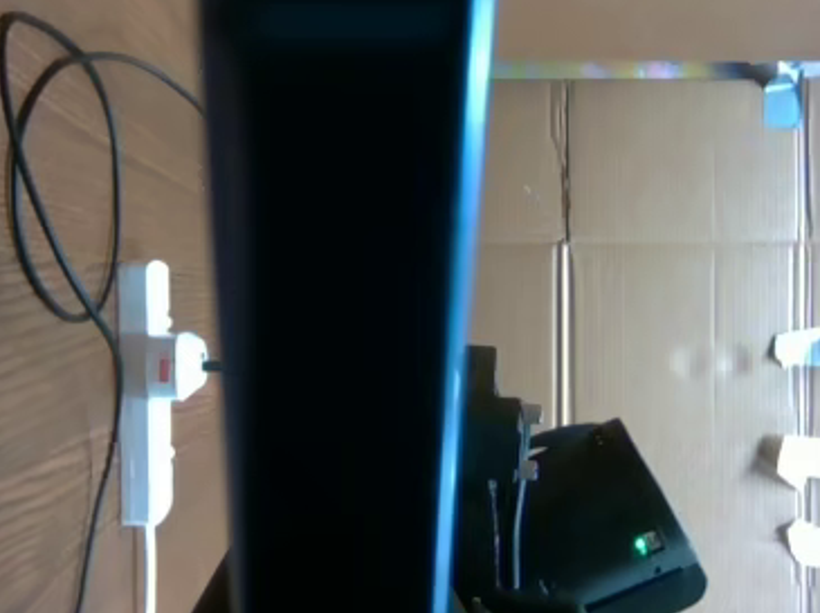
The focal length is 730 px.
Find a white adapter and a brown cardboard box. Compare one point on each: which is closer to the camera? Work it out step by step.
White adapter: at (165, 358), depth ≈ 54.5 cm
Brown cardboard box: at (729, 212), depth ≈ 92.7 cm
Depths: 54.5 < 92.7
Closer to the camera: white adapter
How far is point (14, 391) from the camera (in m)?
0.400
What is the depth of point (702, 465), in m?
0.936
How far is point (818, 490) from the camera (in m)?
0.925
